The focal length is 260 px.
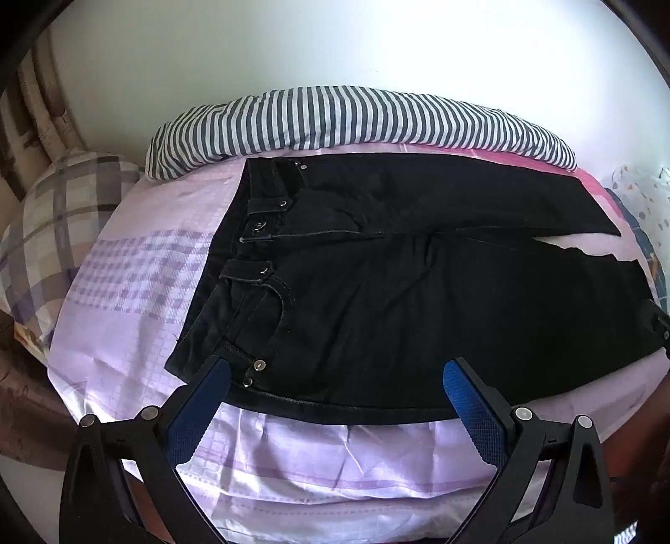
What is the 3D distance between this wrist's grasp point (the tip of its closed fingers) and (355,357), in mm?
78

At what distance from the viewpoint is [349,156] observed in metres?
0.374

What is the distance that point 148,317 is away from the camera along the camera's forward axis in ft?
0.817

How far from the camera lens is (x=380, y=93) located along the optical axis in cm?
39.0

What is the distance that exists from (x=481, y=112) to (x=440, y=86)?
0.340 feet

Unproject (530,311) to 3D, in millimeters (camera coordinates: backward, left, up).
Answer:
(-224, -218, -34)

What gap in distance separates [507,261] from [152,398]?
0.421m

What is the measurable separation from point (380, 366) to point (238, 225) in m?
0.226

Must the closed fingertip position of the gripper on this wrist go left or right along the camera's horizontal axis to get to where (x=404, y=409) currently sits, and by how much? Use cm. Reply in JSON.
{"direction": "right", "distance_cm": 5.3}

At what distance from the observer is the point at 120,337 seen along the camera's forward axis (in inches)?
9.03

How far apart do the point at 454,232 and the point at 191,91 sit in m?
0.585

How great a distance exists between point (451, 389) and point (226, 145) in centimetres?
46.1

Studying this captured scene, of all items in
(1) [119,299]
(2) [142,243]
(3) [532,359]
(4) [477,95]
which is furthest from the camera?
(4) [477,95]

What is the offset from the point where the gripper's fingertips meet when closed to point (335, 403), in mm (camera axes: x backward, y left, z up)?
(-44, -1, -56)

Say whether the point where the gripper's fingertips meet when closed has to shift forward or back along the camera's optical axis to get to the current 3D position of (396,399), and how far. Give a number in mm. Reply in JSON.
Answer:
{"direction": "forward", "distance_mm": 46}

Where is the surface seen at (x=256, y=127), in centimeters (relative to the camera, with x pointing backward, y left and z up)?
(-35.7, 12.9, 25.4)

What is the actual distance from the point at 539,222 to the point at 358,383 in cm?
36.3

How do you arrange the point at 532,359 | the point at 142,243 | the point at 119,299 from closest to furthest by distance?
the point at 532,359
the point at 119,299
the point at 142,243

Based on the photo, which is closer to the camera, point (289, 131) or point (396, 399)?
point (396, 399)

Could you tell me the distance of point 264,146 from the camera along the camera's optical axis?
379 millimetres

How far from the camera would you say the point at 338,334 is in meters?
0.216

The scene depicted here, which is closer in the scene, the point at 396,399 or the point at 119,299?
the point at 396,399

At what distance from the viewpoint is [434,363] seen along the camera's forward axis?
0.640ft

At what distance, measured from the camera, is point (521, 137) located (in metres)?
0.358

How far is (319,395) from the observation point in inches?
7.04

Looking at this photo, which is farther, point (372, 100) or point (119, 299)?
point (372, 100)

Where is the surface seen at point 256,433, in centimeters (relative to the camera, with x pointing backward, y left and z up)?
(-17.2, 6.2, -12.1)
